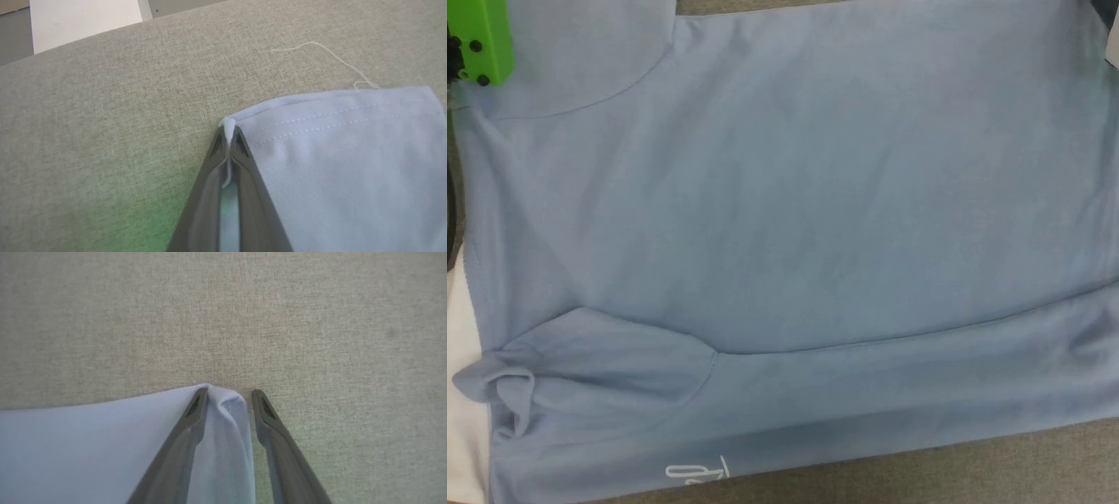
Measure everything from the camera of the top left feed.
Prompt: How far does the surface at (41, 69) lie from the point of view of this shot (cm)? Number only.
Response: 10.2

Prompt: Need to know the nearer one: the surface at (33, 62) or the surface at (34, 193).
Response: surface at (34, 193)

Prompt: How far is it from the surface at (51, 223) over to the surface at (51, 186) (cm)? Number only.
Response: 1.8

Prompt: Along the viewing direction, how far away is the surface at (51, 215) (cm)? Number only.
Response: 7.9

